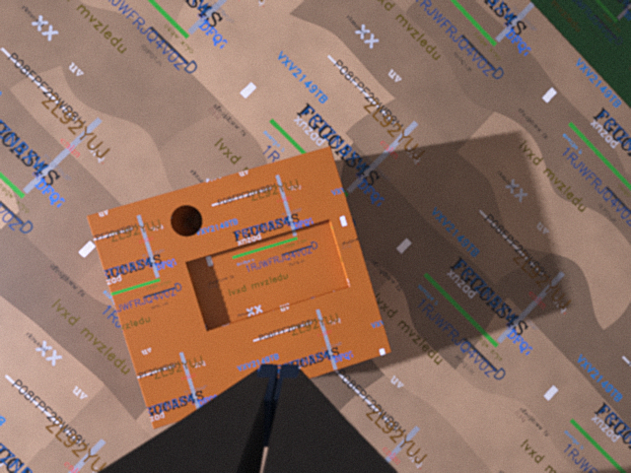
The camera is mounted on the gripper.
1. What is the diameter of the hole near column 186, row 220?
2.2 cm
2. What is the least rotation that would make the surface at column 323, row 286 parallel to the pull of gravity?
89 degrees
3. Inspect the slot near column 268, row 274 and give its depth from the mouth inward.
0.7 cm
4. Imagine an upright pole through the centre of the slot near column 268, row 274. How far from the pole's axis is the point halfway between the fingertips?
2.9 cm
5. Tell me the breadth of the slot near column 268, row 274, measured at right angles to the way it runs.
5.1 cm
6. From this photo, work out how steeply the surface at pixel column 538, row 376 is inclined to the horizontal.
0 degrees
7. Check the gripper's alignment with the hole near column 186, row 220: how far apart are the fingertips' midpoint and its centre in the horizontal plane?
9.3 cm
